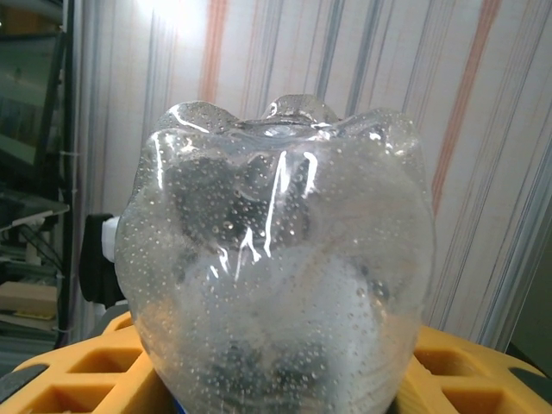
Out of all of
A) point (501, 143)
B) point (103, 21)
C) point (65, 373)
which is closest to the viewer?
point (65, 373)

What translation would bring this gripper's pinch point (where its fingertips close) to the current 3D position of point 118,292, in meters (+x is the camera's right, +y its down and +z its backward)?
(-0.210, 0.084, -0.361)

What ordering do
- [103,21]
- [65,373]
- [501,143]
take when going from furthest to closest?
1. [501,143]
2. [103,21]
3. [65,373]

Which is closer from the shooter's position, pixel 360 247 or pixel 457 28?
pixel 360 247

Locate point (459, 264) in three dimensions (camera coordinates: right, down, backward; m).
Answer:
(0.438, 0.140, -0.798)

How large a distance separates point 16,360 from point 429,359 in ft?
3.172

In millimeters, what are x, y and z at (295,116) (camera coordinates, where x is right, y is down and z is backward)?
(6, -24, -92)

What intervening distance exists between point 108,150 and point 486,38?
2.655ft

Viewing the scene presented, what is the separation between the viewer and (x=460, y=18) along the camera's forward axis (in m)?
0.674

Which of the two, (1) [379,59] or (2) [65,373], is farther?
(1) [379,59]

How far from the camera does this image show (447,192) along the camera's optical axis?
757 mm

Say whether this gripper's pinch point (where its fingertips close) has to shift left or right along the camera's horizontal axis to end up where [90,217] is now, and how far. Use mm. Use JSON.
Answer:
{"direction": "left", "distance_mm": 237}

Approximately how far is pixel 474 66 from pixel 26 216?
914 millimetres

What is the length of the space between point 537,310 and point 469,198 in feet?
7.695

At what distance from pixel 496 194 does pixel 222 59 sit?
0.666 m

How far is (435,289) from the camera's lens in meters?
0.810

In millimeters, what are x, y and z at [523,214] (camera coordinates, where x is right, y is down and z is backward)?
(573, 22, -774)

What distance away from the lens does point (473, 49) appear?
688 millimetres

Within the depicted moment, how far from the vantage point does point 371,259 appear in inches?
2.72

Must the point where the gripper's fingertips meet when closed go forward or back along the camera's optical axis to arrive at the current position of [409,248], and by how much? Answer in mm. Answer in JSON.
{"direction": "back", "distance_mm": 21}

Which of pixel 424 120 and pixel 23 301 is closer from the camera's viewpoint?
pixel 424 120

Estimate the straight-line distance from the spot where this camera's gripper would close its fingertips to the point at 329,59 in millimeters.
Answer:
681

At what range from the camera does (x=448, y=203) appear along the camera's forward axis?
76.2 centimetres

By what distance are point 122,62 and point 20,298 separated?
2.203 ft

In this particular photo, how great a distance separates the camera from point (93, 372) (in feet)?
0.230

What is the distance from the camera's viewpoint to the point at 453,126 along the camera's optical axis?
72.3cm

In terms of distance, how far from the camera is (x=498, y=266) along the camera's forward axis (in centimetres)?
80.2
